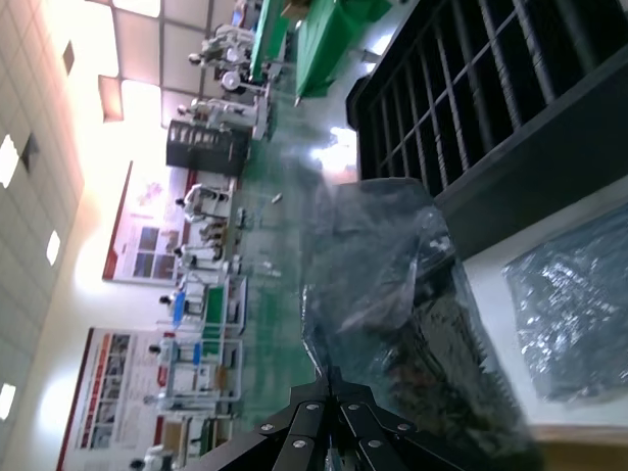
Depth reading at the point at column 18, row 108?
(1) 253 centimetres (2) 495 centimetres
2
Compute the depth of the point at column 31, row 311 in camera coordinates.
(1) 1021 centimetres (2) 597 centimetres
2
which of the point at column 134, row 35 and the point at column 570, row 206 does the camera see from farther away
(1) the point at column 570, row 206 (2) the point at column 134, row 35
2
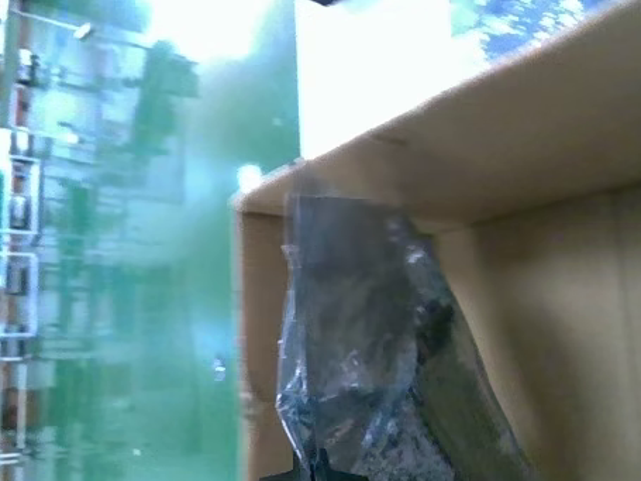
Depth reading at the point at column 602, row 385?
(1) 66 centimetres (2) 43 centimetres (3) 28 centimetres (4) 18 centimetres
3
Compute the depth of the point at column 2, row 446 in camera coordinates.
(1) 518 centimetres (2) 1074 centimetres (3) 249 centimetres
1
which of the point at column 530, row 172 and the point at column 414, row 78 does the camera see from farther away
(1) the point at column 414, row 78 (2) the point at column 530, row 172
1
